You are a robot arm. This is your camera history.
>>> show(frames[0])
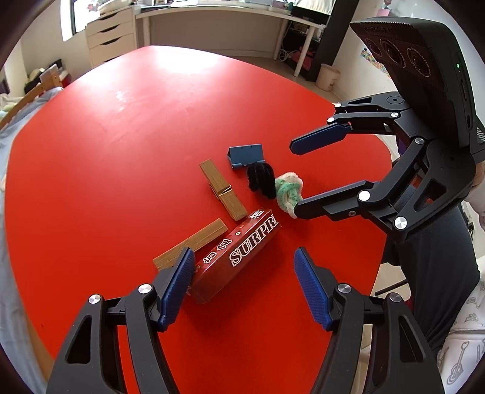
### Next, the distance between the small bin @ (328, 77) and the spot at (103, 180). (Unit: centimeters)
178.5 centimetres

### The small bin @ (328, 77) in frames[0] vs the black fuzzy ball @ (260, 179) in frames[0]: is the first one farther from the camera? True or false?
true

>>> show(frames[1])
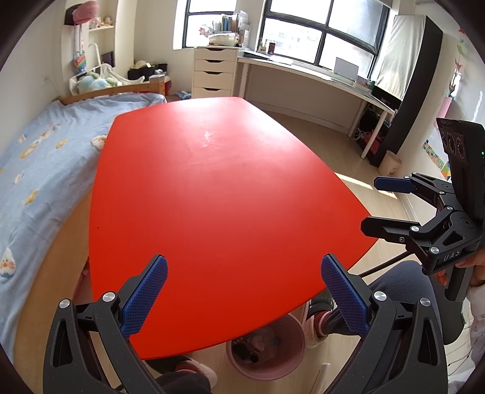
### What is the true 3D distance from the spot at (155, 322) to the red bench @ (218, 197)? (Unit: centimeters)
About 21.8 centimetres.

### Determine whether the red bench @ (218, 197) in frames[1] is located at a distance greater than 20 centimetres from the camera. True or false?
true

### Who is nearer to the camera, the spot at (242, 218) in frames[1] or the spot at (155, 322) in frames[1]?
The spot at (155, 322) in frames[1].

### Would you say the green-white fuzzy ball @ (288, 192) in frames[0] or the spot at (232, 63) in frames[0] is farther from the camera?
My answer is the spot at (232, 63) in frames[0].

